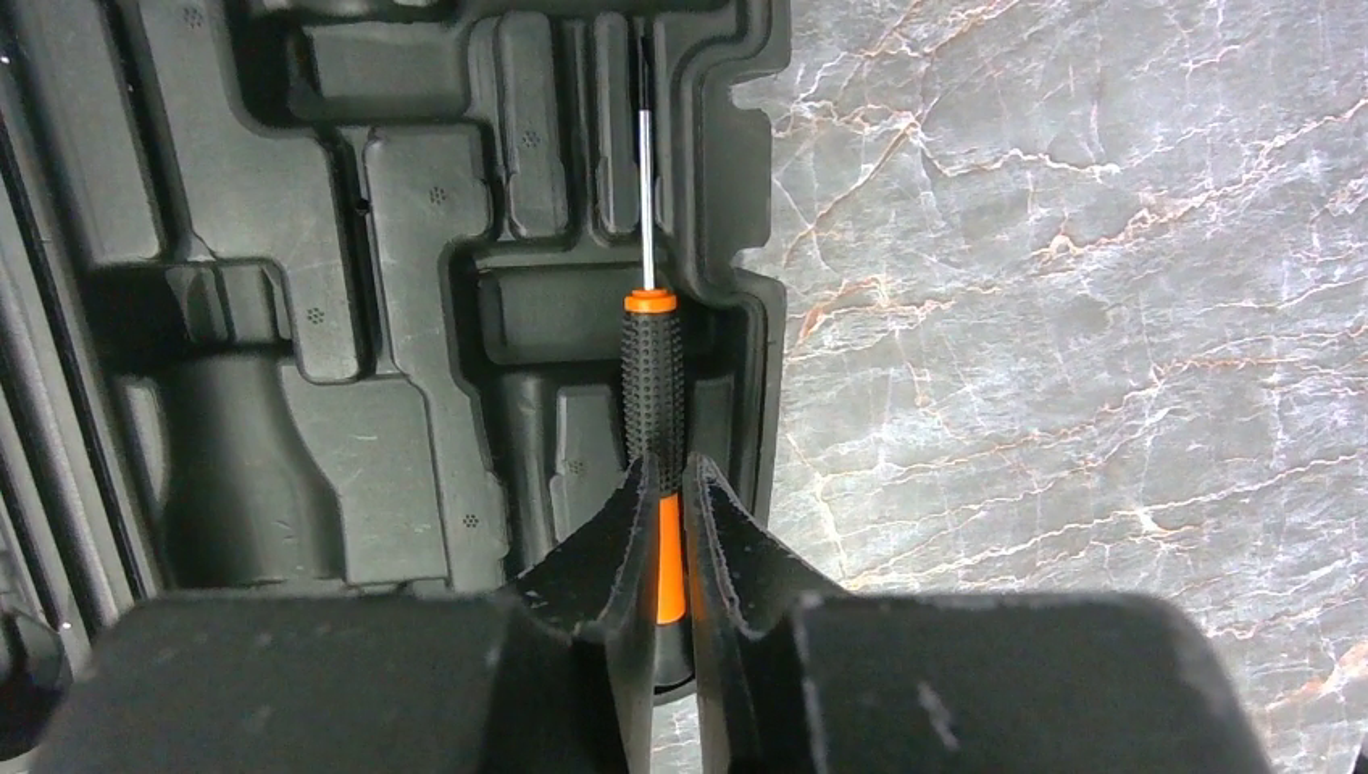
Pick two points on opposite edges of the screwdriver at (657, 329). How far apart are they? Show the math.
Actual size ≈ 1.2 cm
Endpoints: (624, 330), (680, 329)
Size in the image = √((680 − 624)² + (330 − 329)²) = 56 px
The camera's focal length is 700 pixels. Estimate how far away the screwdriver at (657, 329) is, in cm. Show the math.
Distance from the camera = focal length × actual size / size in the image = 700 × 1.2 / 56 = 15.0 cm
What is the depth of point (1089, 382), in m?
0.197
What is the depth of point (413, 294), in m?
0.145
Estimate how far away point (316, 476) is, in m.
0.166
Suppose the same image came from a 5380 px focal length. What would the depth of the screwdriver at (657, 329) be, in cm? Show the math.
Distance from the camera = focal length × actual size / size in the image = 5380 × 1.2 / 56 = 115.3 cm
